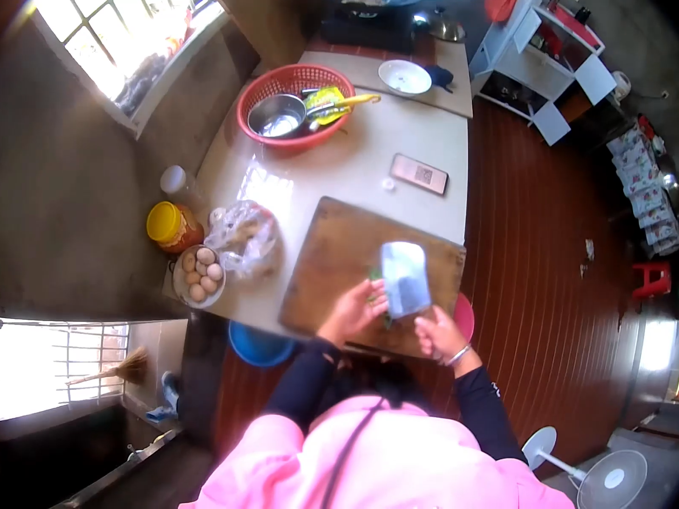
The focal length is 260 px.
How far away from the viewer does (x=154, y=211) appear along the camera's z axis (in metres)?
0.494

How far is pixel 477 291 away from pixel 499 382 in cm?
59.3

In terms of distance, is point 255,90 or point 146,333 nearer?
point 255,90

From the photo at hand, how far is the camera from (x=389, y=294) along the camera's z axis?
47.9cm

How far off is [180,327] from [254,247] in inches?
46.07

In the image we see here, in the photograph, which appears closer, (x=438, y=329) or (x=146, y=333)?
(x=438, y=329)

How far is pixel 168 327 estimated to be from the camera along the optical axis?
1336 millimetres

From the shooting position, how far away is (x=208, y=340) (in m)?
1.187

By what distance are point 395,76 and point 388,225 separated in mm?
550

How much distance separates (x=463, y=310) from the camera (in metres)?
0.921

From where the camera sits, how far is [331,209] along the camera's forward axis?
598 mm

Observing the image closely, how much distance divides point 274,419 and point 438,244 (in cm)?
51.0

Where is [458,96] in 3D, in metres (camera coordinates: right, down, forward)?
(0.416, -0.563, 0.728)

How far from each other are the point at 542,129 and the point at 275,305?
7.262 feet

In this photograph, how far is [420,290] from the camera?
0.462 metres

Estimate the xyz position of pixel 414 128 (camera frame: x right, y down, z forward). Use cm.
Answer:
(22.0, -37.3, 68.6)

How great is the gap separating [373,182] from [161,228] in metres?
0.549

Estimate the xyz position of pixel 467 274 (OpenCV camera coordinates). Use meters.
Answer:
(0.723, 0.112, 1.353)

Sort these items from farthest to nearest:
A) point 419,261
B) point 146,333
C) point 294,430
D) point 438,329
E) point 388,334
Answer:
point 146,333 → point 388,334 → point 419,261 → point 438,329 → point 294,430

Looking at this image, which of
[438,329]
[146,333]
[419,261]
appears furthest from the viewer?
[146,333]

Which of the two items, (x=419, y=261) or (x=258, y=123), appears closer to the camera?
(x=419, y=261)

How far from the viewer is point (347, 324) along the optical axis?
44.7cm

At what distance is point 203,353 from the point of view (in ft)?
3.871
